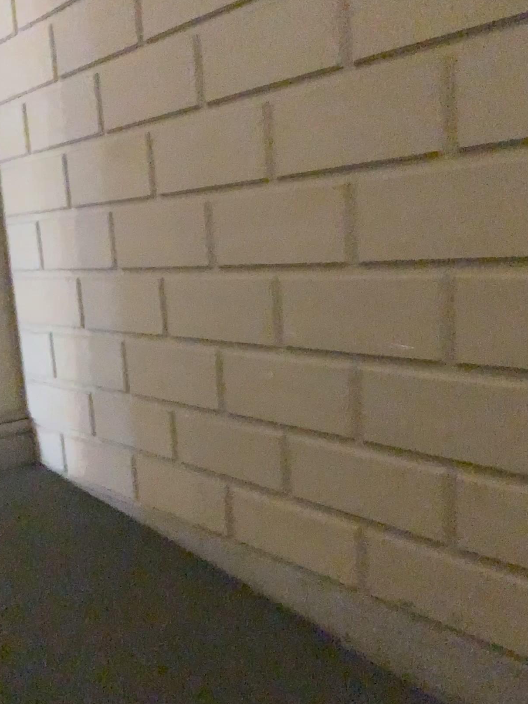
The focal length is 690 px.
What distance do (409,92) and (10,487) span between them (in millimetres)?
2810

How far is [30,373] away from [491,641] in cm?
284

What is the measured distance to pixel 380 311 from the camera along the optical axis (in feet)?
6.87

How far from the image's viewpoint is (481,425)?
1899 mm

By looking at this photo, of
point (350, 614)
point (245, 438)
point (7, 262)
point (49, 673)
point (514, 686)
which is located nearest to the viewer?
point (514, 686)

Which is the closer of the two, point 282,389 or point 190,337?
point 282,389

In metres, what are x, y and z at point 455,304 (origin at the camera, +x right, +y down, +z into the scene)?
(0.52, -0.13, 1.90)

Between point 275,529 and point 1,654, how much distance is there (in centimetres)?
103

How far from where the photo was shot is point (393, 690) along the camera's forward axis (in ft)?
7.01

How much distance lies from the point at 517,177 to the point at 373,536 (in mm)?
1193

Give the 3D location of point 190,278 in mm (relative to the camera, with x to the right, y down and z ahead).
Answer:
(-289, -289, 2731)

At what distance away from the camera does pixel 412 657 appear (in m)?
2.18

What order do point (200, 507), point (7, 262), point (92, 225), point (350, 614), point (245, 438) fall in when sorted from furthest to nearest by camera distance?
point (7, 262) > point (92, 225) > point (200, 507) > point (245, 438) > point (350, 614)

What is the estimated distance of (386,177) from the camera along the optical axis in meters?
2.00

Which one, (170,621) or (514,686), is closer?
(514,686)

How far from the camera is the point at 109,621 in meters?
2.46

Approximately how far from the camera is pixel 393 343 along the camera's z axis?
81.8 inches

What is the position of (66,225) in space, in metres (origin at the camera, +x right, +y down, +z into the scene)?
(-0.96, -0.61, 3.36)

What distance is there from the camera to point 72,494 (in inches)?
139

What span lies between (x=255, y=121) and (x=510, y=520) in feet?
4.90

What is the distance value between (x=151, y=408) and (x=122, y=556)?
0.64 metres

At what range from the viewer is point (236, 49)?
236cm
